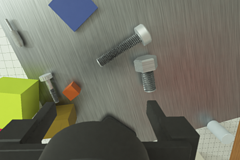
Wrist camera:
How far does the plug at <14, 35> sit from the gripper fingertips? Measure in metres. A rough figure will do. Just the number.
0.17

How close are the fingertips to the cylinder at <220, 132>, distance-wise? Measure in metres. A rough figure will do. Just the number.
0.24

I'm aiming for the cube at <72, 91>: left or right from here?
left

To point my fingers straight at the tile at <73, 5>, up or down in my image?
up

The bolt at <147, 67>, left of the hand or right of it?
right

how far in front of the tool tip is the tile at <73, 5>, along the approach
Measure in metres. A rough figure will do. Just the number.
0.09

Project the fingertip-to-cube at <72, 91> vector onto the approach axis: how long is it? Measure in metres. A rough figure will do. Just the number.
0.07

